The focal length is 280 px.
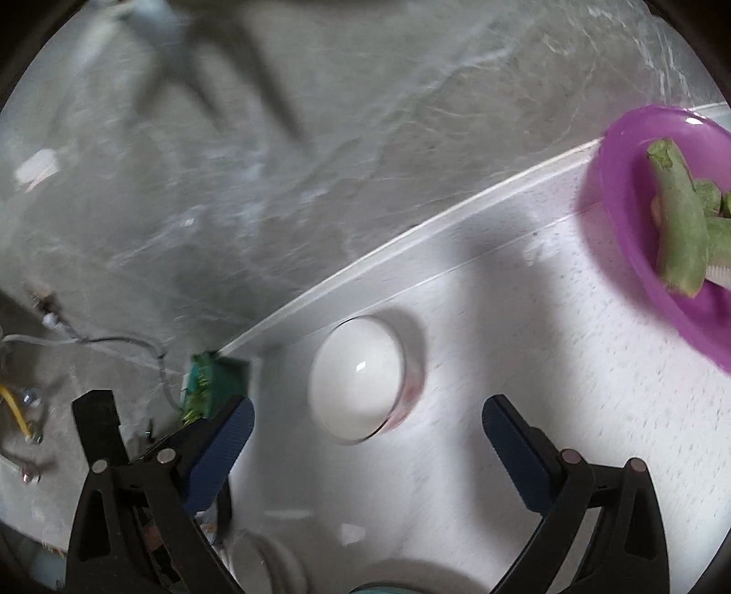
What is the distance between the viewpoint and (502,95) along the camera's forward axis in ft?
0.419

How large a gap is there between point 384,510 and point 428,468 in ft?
0.210

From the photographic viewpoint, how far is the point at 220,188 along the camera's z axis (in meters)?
0.187

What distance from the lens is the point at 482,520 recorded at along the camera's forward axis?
15.5 centimetres

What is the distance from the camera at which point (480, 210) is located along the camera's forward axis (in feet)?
0.666

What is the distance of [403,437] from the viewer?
229 mm

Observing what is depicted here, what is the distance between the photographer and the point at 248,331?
16.03 inches

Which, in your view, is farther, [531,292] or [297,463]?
[297,463]

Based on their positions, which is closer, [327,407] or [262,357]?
[327,407]

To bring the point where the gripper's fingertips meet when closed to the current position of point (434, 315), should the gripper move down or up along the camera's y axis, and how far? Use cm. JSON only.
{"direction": "up", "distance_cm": 3.6}

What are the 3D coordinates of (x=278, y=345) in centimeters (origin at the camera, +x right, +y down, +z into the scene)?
(-13.5, 4.6, 41.3)

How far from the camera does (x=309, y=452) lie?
0.300 meters

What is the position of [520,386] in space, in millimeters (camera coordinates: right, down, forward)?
(114, 53, 179)

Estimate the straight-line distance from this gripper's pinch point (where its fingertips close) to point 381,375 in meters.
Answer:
0.123

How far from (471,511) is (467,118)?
28.6cm

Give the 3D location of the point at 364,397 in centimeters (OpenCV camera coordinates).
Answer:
(-0.1, 7.5, 24.8)

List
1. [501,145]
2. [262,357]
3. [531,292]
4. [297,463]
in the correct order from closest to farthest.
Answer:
[501,145] < [531,292] < [297,463] < [262,357]

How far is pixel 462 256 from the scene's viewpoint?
242 mm

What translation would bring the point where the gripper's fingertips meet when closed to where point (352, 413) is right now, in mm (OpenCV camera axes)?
(-13, 49, 102)

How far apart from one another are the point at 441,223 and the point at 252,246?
179 millimetres

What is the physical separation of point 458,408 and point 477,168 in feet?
0.629

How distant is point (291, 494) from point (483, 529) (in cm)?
24.5

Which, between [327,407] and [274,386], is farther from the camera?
[274,386]

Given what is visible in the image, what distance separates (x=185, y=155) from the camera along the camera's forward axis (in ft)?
0.499

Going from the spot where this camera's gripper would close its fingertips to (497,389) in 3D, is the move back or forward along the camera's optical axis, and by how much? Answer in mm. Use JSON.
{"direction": "forward", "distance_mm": 62}

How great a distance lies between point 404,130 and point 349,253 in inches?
5.32

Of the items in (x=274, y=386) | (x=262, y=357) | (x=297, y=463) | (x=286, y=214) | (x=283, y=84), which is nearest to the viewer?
(x=283, y=84)
